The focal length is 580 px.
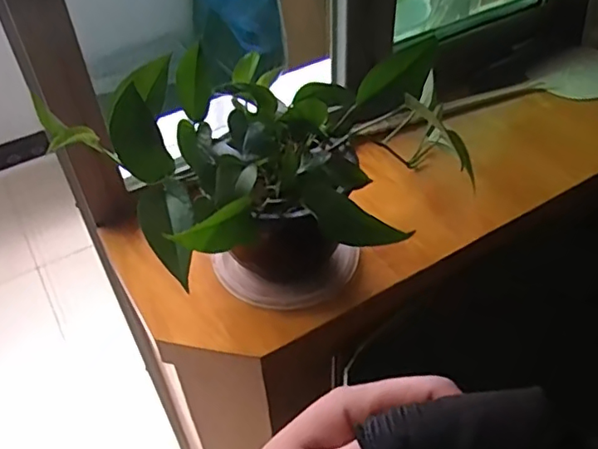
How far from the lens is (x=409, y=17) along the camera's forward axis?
97.1cm

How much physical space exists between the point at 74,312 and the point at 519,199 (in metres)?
1.653

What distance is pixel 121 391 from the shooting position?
218.1 centimetres

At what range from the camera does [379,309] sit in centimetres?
67.9

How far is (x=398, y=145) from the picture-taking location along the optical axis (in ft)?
2.755

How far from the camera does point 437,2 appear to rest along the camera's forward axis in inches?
40.58

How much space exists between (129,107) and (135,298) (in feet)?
0.758

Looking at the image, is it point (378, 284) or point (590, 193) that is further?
point (590, 193)

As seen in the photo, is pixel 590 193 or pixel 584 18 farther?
pixel 584 18

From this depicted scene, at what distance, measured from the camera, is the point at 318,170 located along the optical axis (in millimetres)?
566

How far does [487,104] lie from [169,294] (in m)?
0.569

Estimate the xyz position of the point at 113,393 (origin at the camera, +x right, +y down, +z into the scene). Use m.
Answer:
(-0.697, 0.635, 2.172)

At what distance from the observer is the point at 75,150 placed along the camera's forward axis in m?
0.648

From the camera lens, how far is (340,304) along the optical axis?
0.648 m

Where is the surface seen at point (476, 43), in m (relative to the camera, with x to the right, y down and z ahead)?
(0.305, -0.311, 0.996)

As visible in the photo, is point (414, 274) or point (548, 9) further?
point (548, 9)

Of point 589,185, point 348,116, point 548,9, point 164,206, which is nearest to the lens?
point 164,206

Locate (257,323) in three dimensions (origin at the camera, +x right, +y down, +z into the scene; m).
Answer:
(-0.047, 0.111, 0.652)

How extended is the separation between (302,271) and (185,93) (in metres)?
0.237

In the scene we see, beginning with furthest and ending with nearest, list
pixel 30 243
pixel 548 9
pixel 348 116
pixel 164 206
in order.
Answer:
pixel 30 243 > pixel 548 9 > pixel 348 116 > pixel 164 206

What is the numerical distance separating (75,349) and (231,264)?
1559 millimetres

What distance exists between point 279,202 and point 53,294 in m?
1.582

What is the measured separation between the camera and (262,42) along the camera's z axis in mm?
1960
